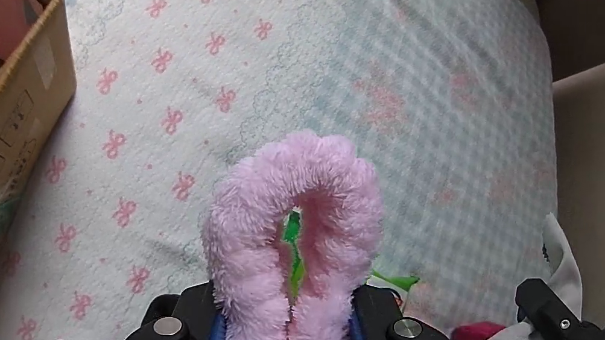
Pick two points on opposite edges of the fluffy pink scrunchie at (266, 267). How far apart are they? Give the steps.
True size ≈ 3.8 cm
Edge pixels: (206, 253), (355, 289)
Apparent size = √((355 − 206)² + (289 − 253)²) = 153 px
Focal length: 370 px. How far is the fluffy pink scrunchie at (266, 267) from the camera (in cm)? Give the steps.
Depth = focal length × true size ÷ apparent size = 370 × 3.8 ÷ 153 = 9.2 cm
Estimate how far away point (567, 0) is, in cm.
50.1
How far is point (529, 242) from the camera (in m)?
0.347
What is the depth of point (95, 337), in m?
0.172
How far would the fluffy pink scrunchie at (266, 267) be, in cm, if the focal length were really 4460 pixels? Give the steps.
Depth = focal length × true size ÷ apparent size = 4460 × 3.8 ÷ 153 = 110.8 cm
